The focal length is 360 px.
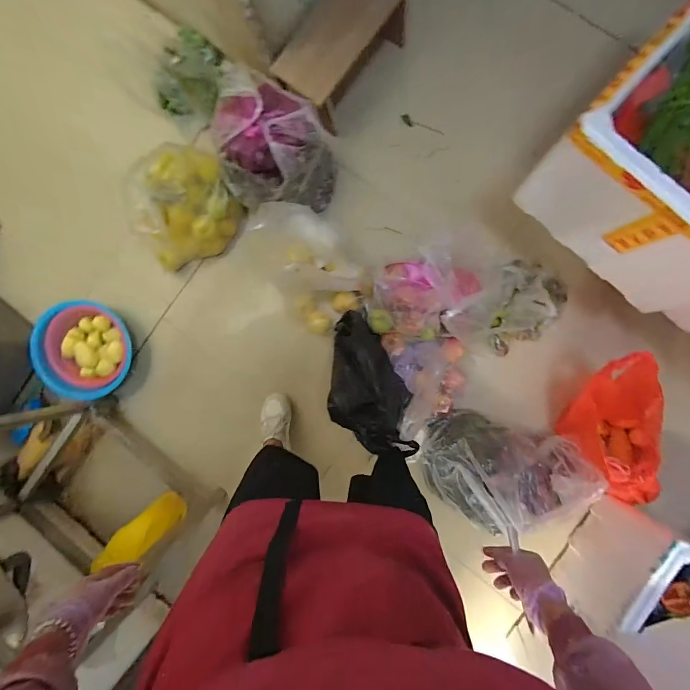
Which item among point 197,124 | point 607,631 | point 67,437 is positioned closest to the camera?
point 607,631

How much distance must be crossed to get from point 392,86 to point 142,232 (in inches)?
38.88

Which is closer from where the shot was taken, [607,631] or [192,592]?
[192,592]

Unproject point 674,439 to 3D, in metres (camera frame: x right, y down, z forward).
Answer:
(1.137, 0.326, 1.226)

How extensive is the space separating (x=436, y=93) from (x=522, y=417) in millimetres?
1160

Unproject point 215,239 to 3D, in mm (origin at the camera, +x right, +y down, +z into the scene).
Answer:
(-443, -361, 1217)

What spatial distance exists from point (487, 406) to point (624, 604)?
22.27 inches

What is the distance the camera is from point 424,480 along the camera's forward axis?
3.469ft

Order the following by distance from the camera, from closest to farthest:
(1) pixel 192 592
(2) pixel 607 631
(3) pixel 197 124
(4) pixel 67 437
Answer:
(1) pixel 192 592 < (2) pixel 607 631 < (3) pixel 197 124 < (4) pixel 67 437

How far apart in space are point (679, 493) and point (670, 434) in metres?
0.20

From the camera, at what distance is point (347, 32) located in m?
1.13

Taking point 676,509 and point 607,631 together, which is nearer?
point 607,631

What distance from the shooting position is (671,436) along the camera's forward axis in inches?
48.56

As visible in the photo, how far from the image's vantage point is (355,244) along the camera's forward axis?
1.21 m

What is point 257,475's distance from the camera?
0.95 m

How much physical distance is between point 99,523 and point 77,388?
0.55 m

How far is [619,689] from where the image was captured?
34.8 centimetres

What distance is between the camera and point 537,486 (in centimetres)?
103.6

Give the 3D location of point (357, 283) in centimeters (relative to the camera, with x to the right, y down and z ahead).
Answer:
(3.9, -19.6, 113.1)

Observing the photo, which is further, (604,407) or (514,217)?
(514,217)

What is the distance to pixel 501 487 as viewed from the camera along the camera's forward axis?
3.322 feet

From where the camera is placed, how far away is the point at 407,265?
1.07m

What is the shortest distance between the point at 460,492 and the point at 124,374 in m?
1.19
